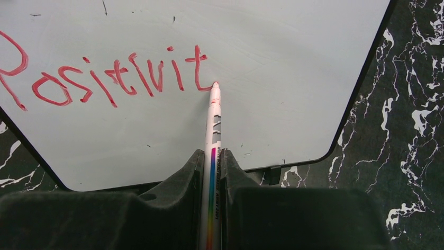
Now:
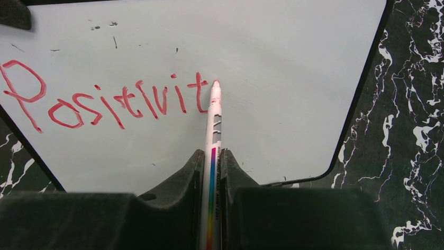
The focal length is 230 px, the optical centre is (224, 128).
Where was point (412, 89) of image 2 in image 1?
[412, 72]
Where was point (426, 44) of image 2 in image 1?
[429, 26]
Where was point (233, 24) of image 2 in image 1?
out of view
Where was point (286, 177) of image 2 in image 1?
[285, 159]
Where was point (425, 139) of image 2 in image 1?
[423, 123]
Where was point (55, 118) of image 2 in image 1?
[40, 95]
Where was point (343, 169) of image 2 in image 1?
[342, 152]
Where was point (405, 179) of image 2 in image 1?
[402, 163]
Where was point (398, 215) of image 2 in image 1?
[393, 198]
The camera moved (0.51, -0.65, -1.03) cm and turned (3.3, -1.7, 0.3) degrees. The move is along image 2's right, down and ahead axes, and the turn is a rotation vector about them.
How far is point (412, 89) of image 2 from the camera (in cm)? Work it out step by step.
Same point in image 1: (412, 72)
Lens distortion: small
Without the rotation = (412, 72) rotated by (-3.3, 1.7, -0.3) degrees = (421, 84)
Parallax in x = 421 - 412 = 9 px, too small to triangulate
Depth ~ 35.4 cm
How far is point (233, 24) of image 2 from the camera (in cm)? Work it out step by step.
Same point in image 1: out of view, so can't triangulate
Depth ~ 15.4 cm
